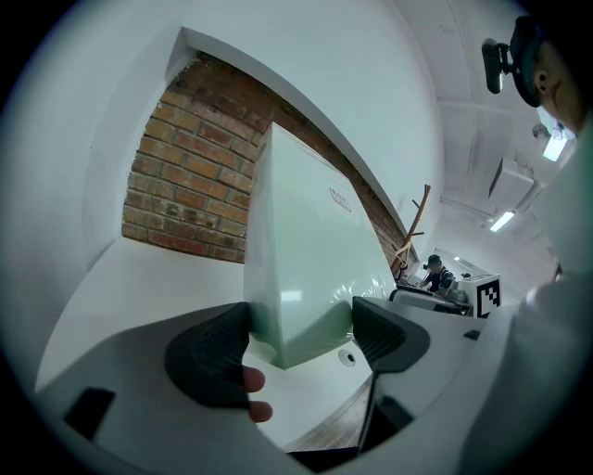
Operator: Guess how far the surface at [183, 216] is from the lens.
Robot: 15.9 inches
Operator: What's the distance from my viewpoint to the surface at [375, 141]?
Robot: 21.2 inches
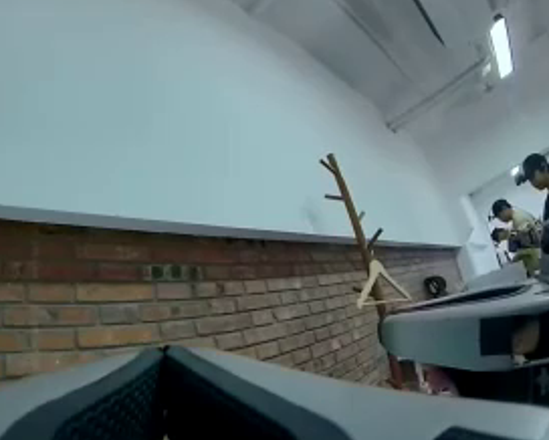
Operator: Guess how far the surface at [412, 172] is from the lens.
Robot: 141.9 inches
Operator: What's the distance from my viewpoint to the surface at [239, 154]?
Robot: 44.2 inches
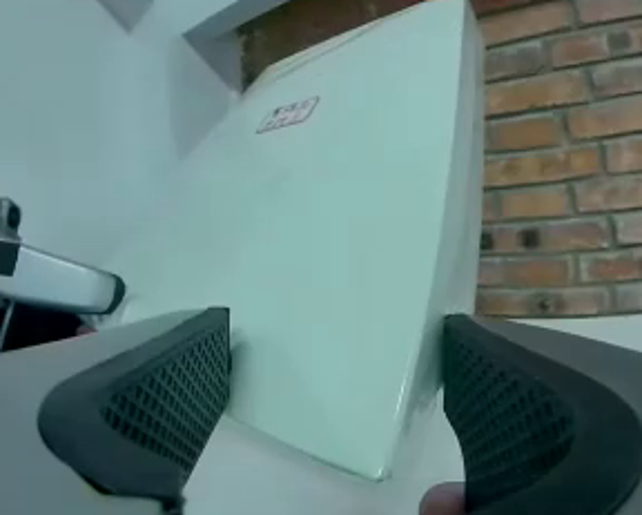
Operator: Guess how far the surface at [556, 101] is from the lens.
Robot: 15.8 inches
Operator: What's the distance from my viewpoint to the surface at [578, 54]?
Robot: 14.0 inches
